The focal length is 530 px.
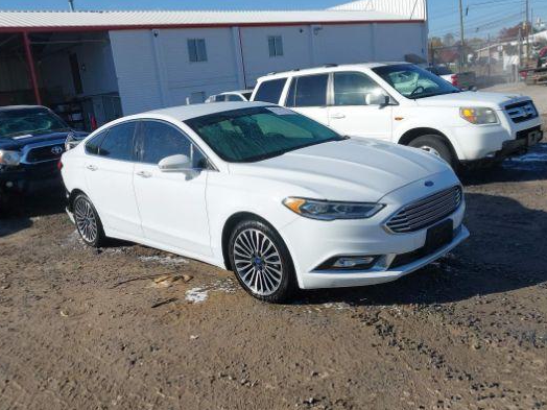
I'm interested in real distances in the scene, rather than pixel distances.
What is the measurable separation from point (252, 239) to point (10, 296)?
103 inches

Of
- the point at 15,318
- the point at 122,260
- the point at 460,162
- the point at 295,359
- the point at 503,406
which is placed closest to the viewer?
the point at 503,406

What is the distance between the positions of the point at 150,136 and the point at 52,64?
28944 mm

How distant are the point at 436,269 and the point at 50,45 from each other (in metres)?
29.2

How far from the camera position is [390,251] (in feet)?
12.6

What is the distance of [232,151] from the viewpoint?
15.2 feet

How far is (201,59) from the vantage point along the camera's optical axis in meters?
27.2

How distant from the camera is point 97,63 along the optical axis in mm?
25860

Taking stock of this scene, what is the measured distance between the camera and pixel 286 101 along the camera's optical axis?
8.79 meters

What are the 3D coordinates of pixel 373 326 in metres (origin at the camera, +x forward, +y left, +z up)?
(3.79, -0.70, -0.85)

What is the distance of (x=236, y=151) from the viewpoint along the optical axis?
15.3ft

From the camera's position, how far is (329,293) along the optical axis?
436 centimetres

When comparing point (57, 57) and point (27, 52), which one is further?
point (57, 57)

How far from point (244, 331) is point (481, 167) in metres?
5.02

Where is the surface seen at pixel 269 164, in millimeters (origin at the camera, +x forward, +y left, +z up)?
(4380, 31, 336)

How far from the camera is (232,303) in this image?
4379 mm

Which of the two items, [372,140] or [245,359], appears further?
[372,140]

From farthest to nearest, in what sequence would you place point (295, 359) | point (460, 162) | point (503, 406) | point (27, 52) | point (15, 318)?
point (27, 52) → point (460, 162) → point (15, 318) → point (295, 359) → point (503, 406)

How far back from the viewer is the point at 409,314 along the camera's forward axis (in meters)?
3.90

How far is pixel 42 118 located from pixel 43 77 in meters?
25.5

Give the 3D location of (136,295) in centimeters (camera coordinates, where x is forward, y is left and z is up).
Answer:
(473, 123, -81)

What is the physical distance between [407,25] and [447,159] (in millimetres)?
34133

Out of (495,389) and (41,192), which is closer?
(495,389)
